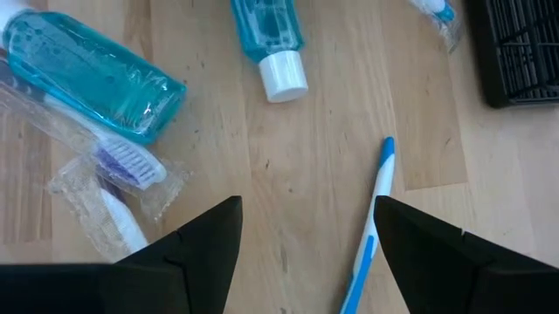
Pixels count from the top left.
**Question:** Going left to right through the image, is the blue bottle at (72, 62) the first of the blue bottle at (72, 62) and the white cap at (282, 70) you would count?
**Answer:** yes

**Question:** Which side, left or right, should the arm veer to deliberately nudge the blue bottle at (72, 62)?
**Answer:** left

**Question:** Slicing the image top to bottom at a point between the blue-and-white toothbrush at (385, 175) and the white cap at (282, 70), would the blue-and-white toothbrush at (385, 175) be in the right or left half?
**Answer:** right

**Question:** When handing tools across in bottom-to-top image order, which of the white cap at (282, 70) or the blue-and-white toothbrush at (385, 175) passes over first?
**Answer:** the blue-and-white toothbrush

